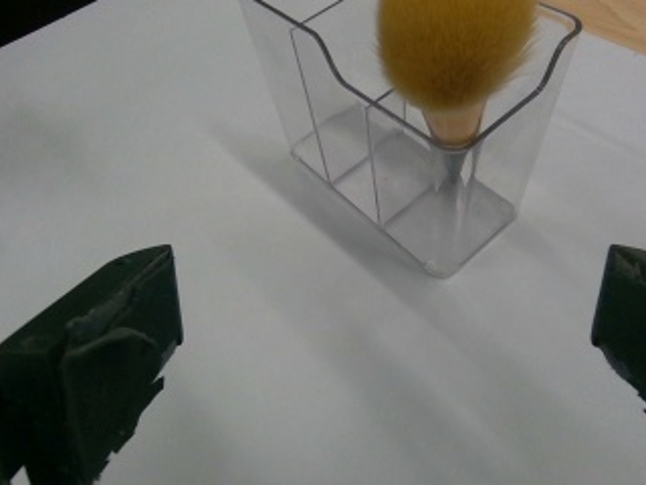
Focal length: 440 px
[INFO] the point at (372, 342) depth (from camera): 0.19 m
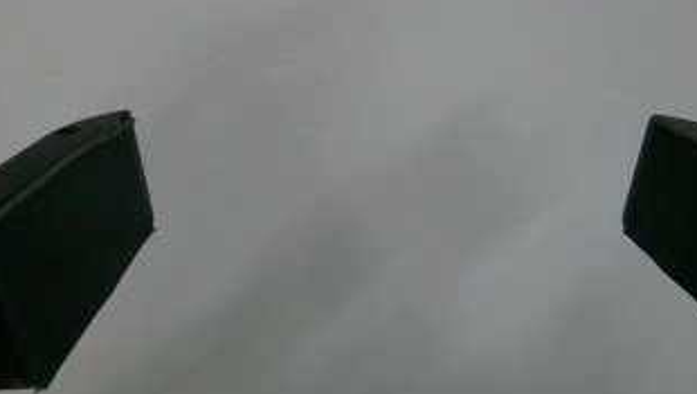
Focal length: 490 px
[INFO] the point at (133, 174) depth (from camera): 0.09 m
